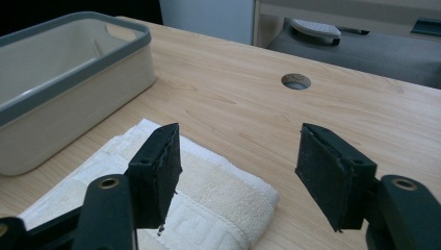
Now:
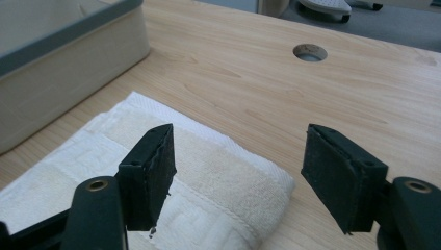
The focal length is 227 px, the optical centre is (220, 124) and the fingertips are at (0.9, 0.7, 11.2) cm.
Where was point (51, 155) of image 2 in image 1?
[76, 173]
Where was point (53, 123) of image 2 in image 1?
[71, 145]
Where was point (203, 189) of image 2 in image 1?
[203, 200]
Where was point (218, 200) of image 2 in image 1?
[215, 209]
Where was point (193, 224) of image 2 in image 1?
[195, 229]
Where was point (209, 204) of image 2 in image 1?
[208, 213]
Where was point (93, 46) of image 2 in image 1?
[108, 79]
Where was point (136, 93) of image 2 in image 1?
[145, 119]
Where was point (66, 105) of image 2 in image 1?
[83, 129]
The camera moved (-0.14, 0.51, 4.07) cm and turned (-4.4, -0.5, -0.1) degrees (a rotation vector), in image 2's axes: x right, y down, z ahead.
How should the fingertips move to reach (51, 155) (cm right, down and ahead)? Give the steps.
In image 1: (76, 173)
Lens distortion: small
With the camera's turn undone = (76, 173) rotated by (4.4, 0.5, 0.1) degrees = (81, 155)
Shift in x = 81 - 51 = 30 px
Pixels from centre = 81 - 220 = -139 px
Depth = (focal length · move right - pixels from centre · move ahead) / shift = (227 · (-0.14) - (-139) · 4.07) / 30 = (-31.78 - (-565.73)) / 30 = 533.95 / 30 = 17.8 cm
Right of the camera ≈ -13.4 cm
Down from the camera ≈ 2.5 cm
Offset = (right, down, depth) - fingertips = (-13.4, 2.5, 17.8) - (0.9, 0.7, 11.2) = (-14.3, 1.8, 6.6) cm
Between the fingers? no
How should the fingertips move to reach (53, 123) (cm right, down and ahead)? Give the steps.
In image 1: (71, 145)
Lens distortion: small
With the camera's turn undone = (71, 145) rotated by (4.4, 0.5, 0.1) degrees = (74, 127)
Shift in x = 74 - 53 = 21 px
Pixels from centre = 74 - 220 = -146 px
Depth = (focal length · move right - pixels from centre · move ahead) / shift = (227 · (-0.14) - (-146) · 4.07) / 21 = (-31.78 - (-594.22)) / 21 = 562.44 / 21 = 26.8 cm
Right of the camera ≈ -19.9 cm
Down from the camera ≈ -0.1 cm
Offset = (right, down, depth) - fingertips = (-19.9, -0.1, 26.8) - (0.9, 0.7, 11.2) = (-20.8, -0.8, 15.6) cm
Between the fingers? no
